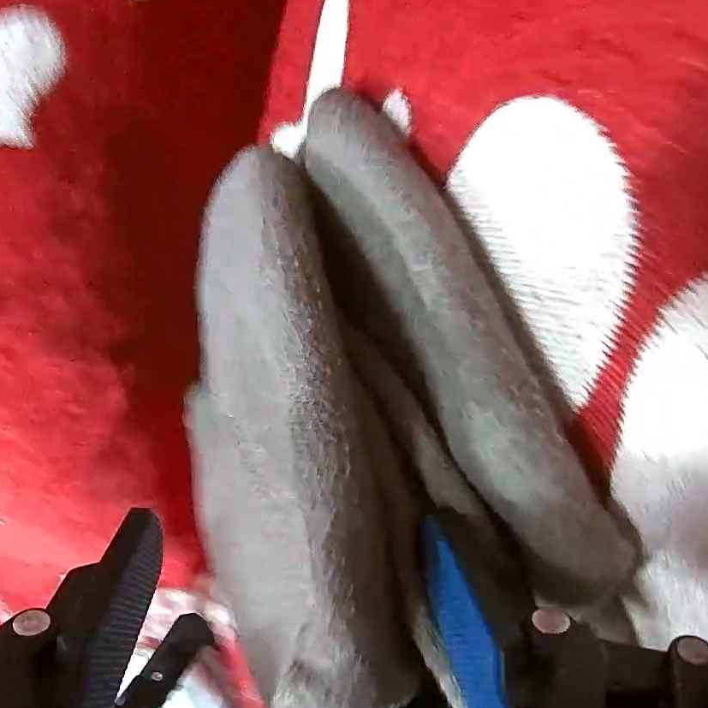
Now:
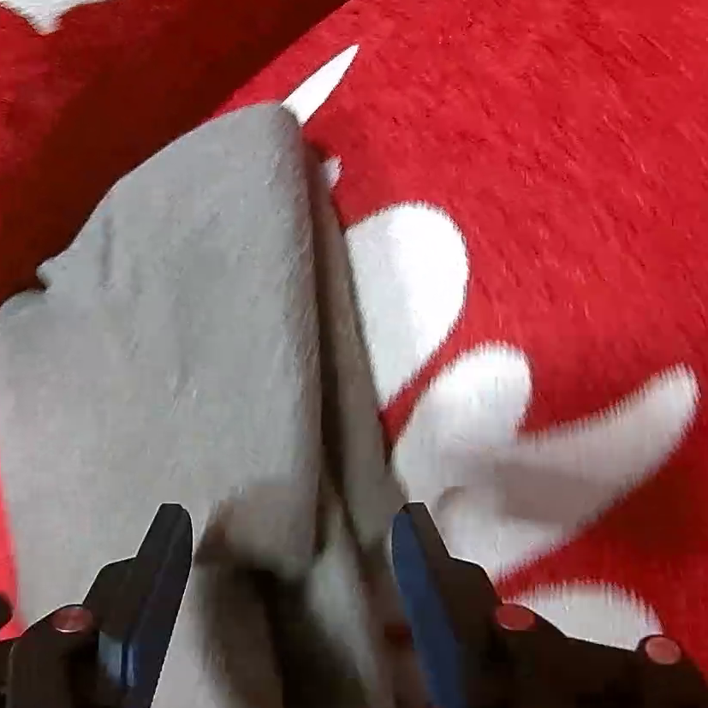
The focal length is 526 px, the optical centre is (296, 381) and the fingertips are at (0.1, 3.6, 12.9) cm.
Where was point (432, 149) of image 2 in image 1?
[489, 13]
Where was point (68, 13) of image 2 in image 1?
[32, 112]
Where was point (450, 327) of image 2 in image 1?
[631, 258]
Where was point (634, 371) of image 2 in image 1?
out of view
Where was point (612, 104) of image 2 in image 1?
out of view
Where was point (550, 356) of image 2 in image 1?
out of view
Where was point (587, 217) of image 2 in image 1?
out of view
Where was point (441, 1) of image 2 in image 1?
out of view
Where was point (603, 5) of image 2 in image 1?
out of view
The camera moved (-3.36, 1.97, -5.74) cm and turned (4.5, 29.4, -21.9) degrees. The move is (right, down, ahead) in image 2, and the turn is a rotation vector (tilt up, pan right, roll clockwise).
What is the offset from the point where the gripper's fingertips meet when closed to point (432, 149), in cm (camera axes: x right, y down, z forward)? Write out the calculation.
Match in image 1: (489, 13)
Lens distortion: too large to triangulate
Estimated depth: about 18.6 cm
Right of the camera: about 5.3 cm
Down from the camera: about -9.0 cm
From the fingertips = (right, down, depth) - fingertips = (5.3, -9.0, 18.6) - (0.1, 3.6, 12.9) = (5.2, -12.6, 5.7) cm
Between the fingers? no
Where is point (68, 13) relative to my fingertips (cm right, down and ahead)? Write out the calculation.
Match in image 1: (32, 112)
Lens distortion: too large to triangulate
Estimated depth: about 18.4 cm
Right of the camera: about -10.7 cm
Down from the camera: about -17.2 cm
From the fingertips = (right, down, depth) - fingertips = (-10.7, -17.2, 18.4) - (0.1, 3.6, 12.9) = (-10.8, -20.8, 5.5) cm
Between the fingers? no
